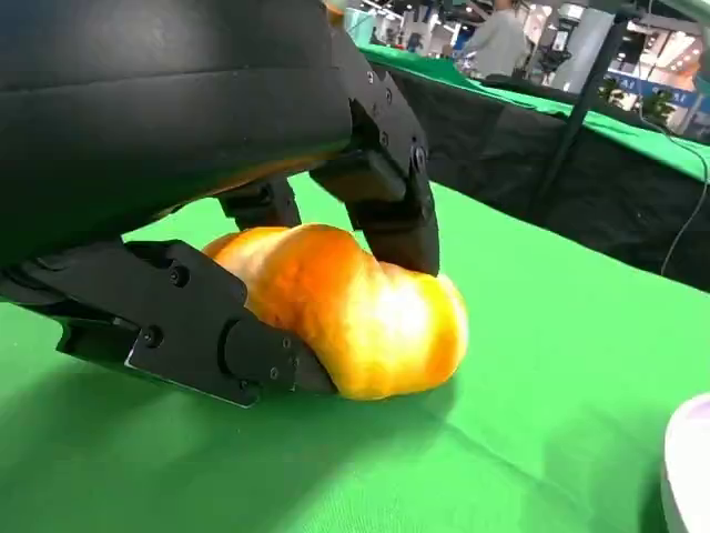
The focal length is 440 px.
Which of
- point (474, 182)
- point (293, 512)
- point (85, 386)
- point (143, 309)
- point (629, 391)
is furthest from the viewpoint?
point (474, 182)

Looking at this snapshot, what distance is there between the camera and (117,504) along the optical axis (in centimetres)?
10.7

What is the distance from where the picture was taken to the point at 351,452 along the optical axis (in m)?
0.138

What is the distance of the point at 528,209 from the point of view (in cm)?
83.5

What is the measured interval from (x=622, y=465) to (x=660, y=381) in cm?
8.8

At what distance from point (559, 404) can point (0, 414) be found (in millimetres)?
199

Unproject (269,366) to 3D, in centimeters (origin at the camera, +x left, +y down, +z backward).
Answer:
(2.2, 2.3, -10.3)

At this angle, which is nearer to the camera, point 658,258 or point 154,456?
point 154,456

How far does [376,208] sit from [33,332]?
127 mm

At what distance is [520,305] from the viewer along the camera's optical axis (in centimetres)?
26.8

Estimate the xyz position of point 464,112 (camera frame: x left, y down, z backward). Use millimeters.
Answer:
(-200, -302, -844)

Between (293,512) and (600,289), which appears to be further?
(600,289)

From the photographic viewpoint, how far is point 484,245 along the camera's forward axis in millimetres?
354

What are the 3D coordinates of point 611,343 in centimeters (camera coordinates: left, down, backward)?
(-14.6, 4.4, -25.2)

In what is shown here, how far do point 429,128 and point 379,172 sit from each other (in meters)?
0.816

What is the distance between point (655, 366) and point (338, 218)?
0.744ft

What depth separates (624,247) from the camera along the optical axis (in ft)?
2.535

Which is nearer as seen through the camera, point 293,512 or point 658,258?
point 293,512

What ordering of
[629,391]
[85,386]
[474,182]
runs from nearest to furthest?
[85,386] < [629,391] < [474,182]

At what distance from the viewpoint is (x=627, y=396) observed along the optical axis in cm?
20.5

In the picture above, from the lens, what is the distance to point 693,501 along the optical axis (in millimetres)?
140

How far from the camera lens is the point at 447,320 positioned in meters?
0.154

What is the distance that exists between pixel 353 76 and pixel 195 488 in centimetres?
11.5
